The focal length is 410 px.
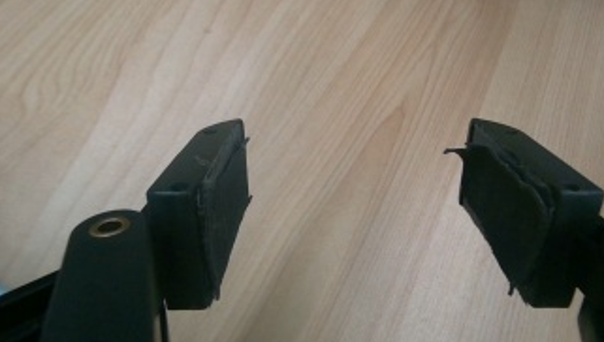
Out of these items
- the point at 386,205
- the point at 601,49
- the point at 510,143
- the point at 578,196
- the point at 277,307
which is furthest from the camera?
the point at 601,49

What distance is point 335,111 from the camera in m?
0.208

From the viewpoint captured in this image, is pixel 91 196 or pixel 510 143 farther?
pixel 91 196

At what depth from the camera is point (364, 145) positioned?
20.1cm

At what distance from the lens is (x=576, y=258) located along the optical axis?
0.244 feet

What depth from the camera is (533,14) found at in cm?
25.0

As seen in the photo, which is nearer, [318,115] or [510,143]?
[510,143]

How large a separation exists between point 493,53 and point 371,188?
120 millimetres

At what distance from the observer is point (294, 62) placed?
0.717 ft

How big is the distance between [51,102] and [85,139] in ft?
0.091

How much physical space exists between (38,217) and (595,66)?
30.7cm

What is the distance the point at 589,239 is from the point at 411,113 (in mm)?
145

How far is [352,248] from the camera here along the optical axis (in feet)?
0.591

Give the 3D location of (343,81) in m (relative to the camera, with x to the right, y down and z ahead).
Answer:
(0.022, -0.048, 0.216)

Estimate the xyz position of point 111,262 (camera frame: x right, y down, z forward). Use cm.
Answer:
(-3.0, 1.4, 6.7)

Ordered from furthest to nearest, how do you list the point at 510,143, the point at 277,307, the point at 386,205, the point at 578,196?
the point at 386,205
the point at 277,307
the point at 510,143
the point at 578,196

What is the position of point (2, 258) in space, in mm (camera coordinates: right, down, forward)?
(-117, 34, 169)

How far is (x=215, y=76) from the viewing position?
212mm

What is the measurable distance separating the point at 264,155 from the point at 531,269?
13.6 centimetres

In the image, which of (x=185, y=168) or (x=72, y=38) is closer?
(x=185, y=168)

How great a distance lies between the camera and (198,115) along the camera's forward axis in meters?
0.201

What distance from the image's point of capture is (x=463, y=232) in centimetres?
18.7

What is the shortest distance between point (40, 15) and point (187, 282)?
206mm
